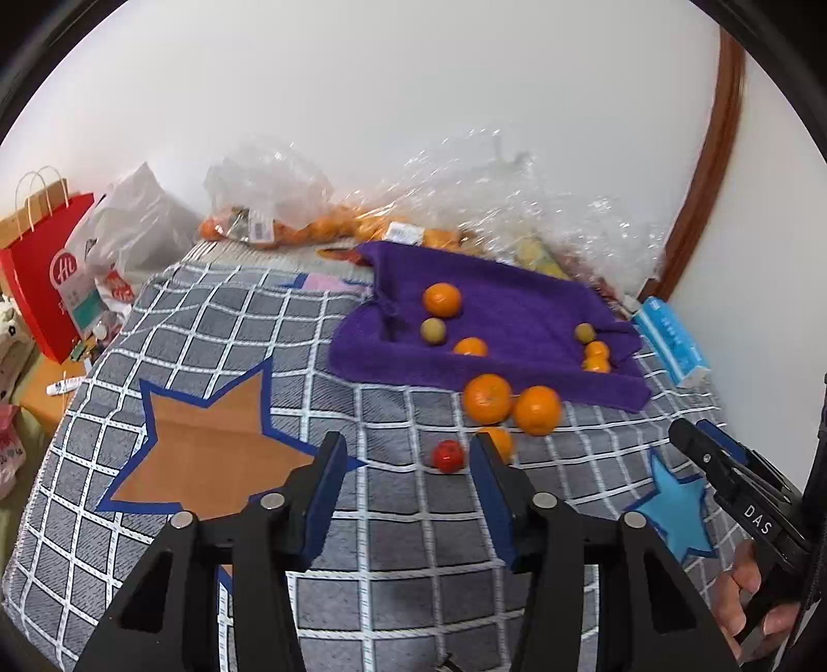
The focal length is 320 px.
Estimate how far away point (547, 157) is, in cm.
44.1
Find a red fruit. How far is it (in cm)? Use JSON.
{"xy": [447, 456], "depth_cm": 21.5}
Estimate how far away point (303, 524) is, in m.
0.069
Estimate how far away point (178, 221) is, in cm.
41.7
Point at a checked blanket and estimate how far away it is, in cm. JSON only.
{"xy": [216, 320], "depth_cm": 27.3}
